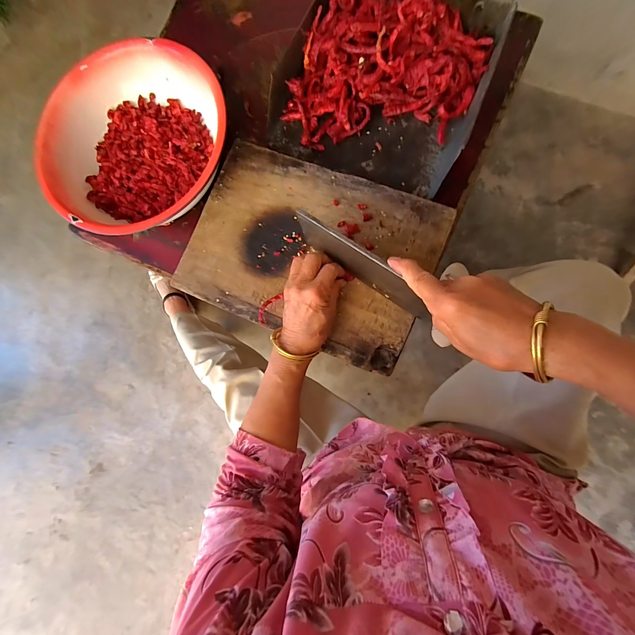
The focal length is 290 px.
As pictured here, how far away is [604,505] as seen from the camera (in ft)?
2.314

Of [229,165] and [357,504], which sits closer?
[357,504]

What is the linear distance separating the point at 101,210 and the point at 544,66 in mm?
1083

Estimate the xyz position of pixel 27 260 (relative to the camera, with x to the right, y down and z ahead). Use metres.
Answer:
(-0.963, -0.187, 0.960)

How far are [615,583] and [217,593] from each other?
266mm

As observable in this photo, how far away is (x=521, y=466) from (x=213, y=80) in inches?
24.99

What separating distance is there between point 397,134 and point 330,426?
49.1cm

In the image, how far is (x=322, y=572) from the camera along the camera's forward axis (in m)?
0.205

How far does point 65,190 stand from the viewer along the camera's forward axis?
1.402 feet

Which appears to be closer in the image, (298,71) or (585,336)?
(585,336)

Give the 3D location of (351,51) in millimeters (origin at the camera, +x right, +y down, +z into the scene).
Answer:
(49, -383, 416)

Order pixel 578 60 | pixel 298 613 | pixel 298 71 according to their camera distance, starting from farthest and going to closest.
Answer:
pixel 578 60 → pixel 298 71 → pixel 298 613

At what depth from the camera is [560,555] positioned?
0.611ft

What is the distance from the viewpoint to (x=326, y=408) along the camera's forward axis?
1.800 ft

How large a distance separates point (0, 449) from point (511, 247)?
1.691 m

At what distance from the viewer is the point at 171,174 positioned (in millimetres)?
444

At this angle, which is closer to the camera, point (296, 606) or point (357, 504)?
point (296, 606)

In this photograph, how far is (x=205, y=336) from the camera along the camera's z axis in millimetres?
691

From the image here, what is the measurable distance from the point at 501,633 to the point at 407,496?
0.100 m

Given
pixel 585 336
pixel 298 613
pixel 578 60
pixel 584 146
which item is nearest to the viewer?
pixel 298 613

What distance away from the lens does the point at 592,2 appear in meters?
0.628

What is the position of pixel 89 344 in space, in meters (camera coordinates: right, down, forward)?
(-0.724, 0.086, 0.918)

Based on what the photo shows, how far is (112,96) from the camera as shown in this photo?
46.6cm
